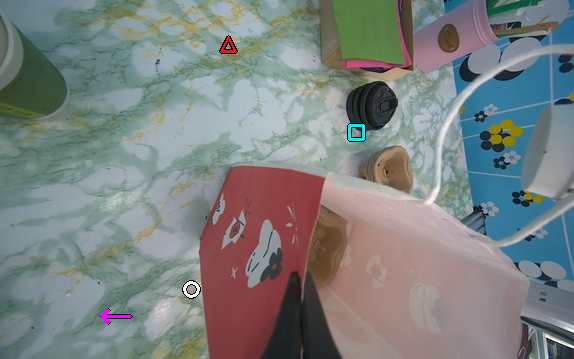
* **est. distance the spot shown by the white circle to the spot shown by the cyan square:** 39.0 centimetres
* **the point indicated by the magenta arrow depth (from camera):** 23.9 centimetres
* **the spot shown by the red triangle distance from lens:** 31.5 centimetres
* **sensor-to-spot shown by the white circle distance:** 28.3 centimetres
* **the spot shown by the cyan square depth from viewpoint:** 43.4 centimetres
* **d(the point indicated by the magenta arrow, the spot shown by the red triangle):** 37.5 centimetres
